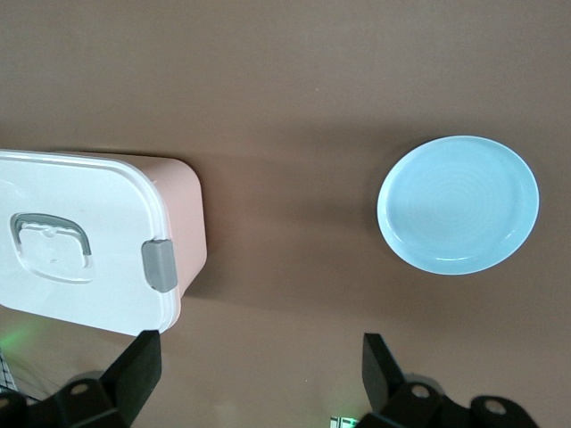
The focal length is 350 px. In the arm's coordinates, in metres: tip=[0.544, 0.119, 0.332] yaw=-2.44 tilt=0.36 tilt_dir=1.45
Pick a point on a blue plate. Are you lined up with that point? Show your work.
Blue plate: pixel (459, 202)
Going straight down, the gripper lands at: (343, 174)
Offset right in the picture ≈ 0.148 m
Offset up in the picture ≈ -0.027 m
Picture right, in the arm's axes = (cos(yaw), sin(yaw)) = (cos(-2.44), sin(-2.44)) = (-0.764, -0.645)
Picture up, in the arm's axes = (-sin(yaw), cos(yaw)) = (0.645, -0.764)
Move = offset right * picture right + offset up * picture up = 0.148 * (-0.764, -0.645) + (-0.027) * (0.645, -0.764) = (-0.130, -0.075) m
Target = tip + move = (0.544, 0.119) + (-0.130, -0.075) = (0.414, 0.044) m
Length of the move = sqrt((-0.130)^2 + (-0.075)^2) = 0.150 m
Lined up (within 0.02 m)? 0.150 >= 0.02, so no
